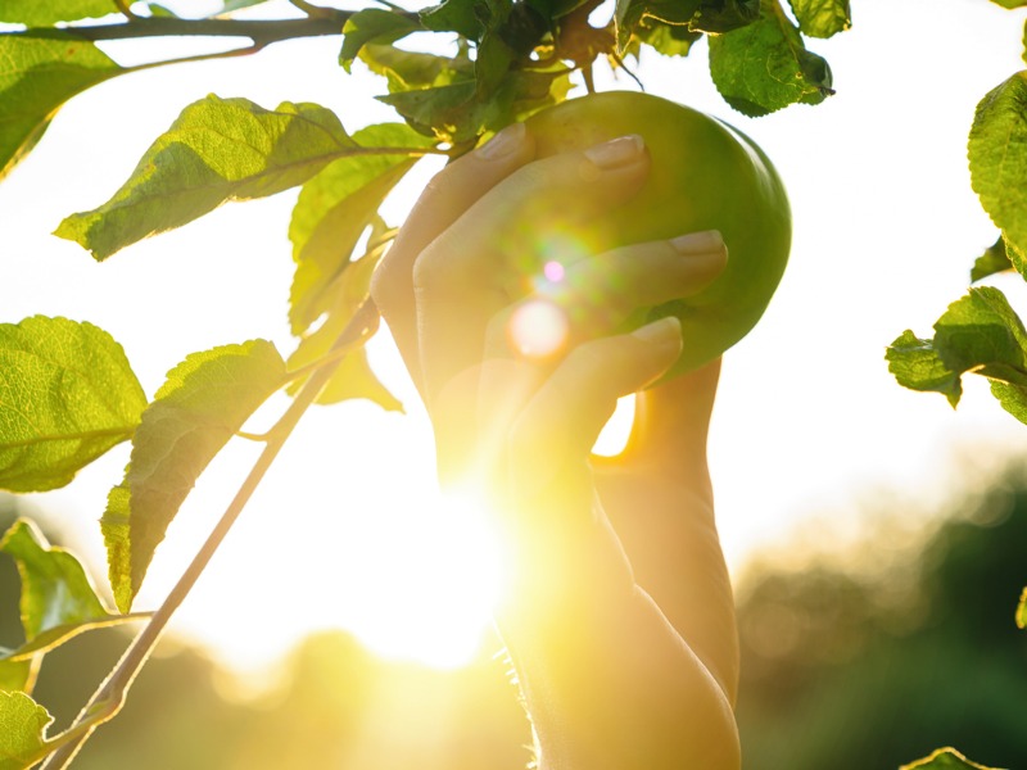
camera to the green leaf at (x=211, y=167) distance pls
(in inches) 16.4 inches
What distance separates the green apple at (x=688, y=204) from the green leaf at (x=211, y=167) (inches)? 5.0 inches
